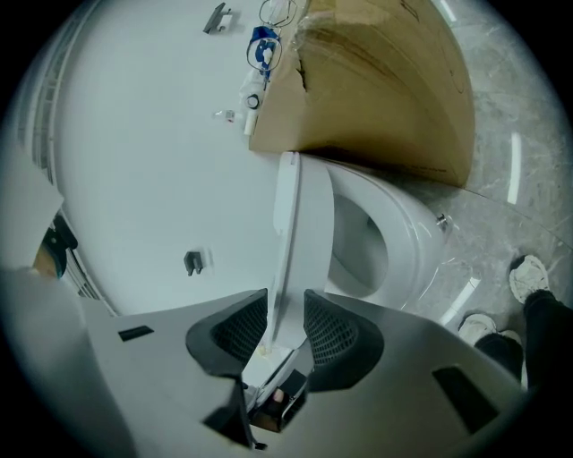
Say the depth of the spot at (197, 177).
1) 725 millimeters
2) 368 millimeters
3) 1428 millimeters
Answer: 1
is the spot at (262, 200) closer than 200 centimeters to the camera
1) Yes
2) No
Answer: 1
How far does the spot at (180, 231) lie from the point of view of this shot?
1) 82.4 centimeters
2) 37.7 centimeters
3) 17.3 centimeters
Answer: 1
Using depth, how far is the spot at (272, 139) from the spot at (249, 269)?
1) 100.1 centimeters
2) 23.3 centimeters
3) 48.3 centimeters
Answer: 1
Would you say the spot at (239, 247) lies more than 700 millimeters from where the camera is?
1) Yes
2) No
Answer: 1
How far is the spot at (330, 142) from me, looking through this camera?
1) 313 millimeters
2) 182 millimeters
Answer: 1
